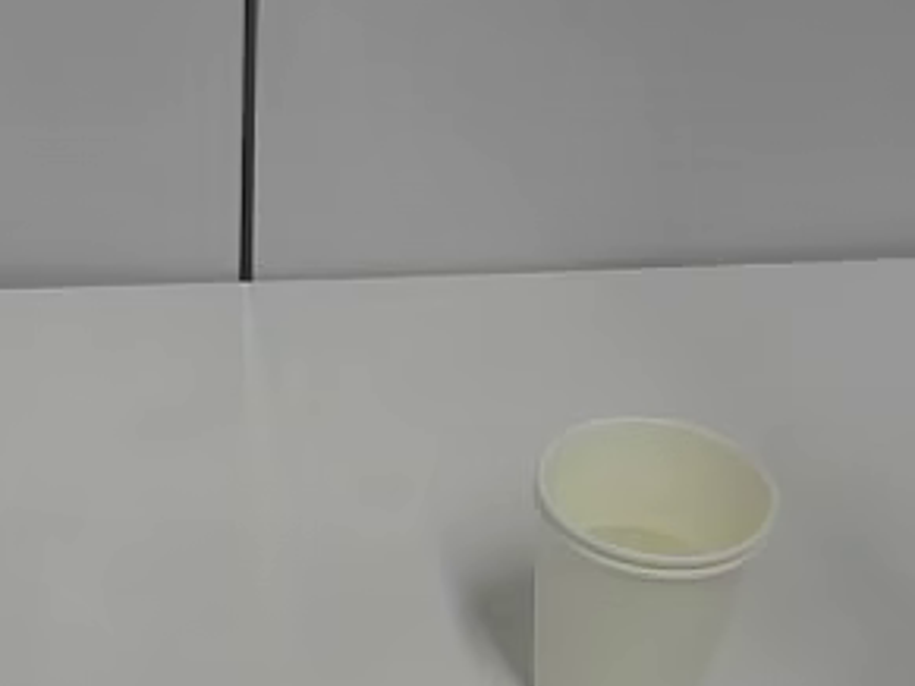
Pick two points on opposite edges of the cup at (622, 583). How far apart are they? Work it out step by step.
Physical size ≈ 6.2 cm
Edges: (532, 580), (736, 587)
Size in pixels = √((736 − 532)² + (587 − 580)²) = 204 px
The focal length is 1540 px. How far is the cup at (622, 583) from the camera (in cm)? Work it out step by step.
Distance = focal length × physical size / size in pixels = 1540 × 6.2 / 204 = 46.8 cm
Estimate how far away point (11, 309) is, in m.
0.702
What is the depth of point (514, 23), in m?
0.677
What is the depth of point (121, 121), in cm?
67.9
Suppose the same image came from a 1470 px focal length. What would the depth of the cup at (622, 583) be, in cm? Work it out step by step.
Distance = focal length × physical size / size in pixels = 1470 × 6.2 / 204 = 44.7 cm
